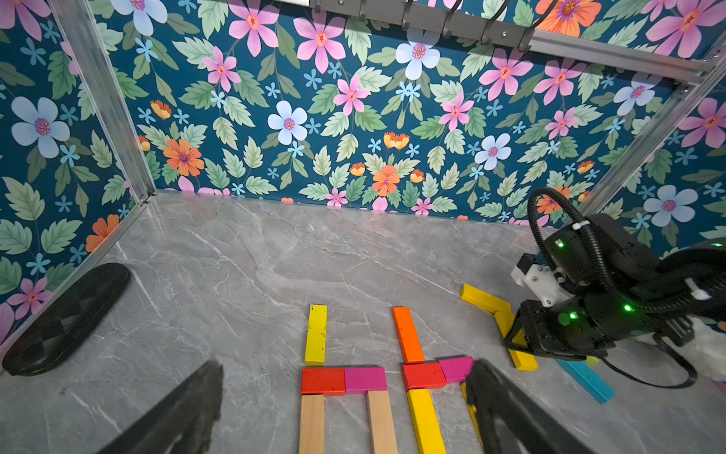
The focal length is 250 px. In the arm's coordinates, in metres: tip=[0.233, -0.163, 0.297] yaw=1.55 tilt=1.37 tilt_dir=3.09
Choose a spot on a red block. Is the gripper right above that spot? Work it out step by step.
Red block: pixel (323, 382)
Going straight down, the gripper lands: below the image
Offset right in the image ≈ 0.010 m
Offset up in the image ≈ 0.108 m
Image right, in the arm's axes = (cos(yaw), sin(yaw)) = (cos(1.55), sin(1.55)) = (0.021, 1.000)
Image up, in the arm's axes = (-sin(yaw), cos(yaw)) = (-1.000, 0.021)
Move = offset right × image right + offset up × image up = 0.010 × (0.021, 1.000) + 0.108 × (-1.000, 0.021) = (-0.108, 0.012) m
Target = tip + move = (0.233, -0.163) + (-0.108, 0.012) = (0.125, -0.151) m
Distance to move = √((-0.108)² + 0.012²) = 0.109 m
Lined up (within 0.02 m)? 0.109 ≥ 0.02, so no
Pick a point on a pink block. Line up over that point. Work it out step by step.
Pink block: pixel (364, 379)
Going straight down, the gripper lands: below the image
Offset right in the image ≈ 0.067 m
Offset up in the image ≈ 0.116 m
Image right, in the arm's axes = (cos(yaw), sin(yaw)) = (cos(1.55), sin(1.55)) = (0.021, 1.000)
Image up, in the arm's axes = (-sin(yaw), cos(yaw)) = (-1.000, 0.021)
Move = offset right × image right + offset up × image up = 0.067 × (0.021, 1.000) + 0.116 × (-1.000, 0.021) = (-0.115, 0.069) m
Target = tip + move = (0.233, -0.163) + (-0.115, 0.069) = (0.118, -0.094) m
Distance to move = √((-0.115)² + 0.069²) = 0.134 m
Lined up before moving (within 0.02 m)? 0.134 ≥ 0.02, so no
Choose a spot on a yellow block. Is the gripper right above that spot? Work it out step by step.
Yellow block: pixel (318, 311)
Going straight down, the gripper lands: below the image
Offset right in the image ≈ -0.008 m
Offset up in the image ≈ 0.212 m
Image right, in the arm's axes = (cos(yaw), sin(yaw)) = (cos(1.55), sin(1.55)) = (0.021, 1.000)
Image up, in the arm's axes = (-sin(yaw), cos(yaw)) = (-1.000, 0.021)
Move = offset right × image right + offset up × image up = -0.008 × (0.021, 1.000) + 0.212 × (-1.000, 0.021) = (-0.212, -0.004) m
Target = tip + move = (0.233, -0.163) + (-0.212, -0.004) = (0.021, -0.167) m
Distance to move = √((-0.212)² + (-0.004)²) = 0.212 m
Lined up (within 0.02 m)? 0.212 ≥ 0.02, so no
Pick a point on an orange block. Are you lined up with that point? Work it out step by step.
Orange block: pixel (412, 352)
Going straight down, the gripper lands: below the image
Offset right in the image ≈ 0.146 m
Offset up in the image ≈ 0.159 m
Image right, in the arm's axes = (cos(yaw), sin(yaw)) = (cos(1.55), sin(1.55)) = (0.021, 1.000)
Image up, in the arm's axes = (-sin(yaw), cos(yaw)) = (-1.000, 0.021)
Move = offset right × image right + offset up × image up = 0.146 × (0.021, 1.000) + 0.159 × (-1.000, 0.021) = (-0.156, 0.149) m
Target = tip + move = (0.233, -0.163) + (-0.156, 0.149) = (0.077, -0.014) m
Distance to move = √((-0.156)² + 0.149²) = 0.216 m
Lined up (within 0.02 m)? 0.216 ≥ 0.02, so no
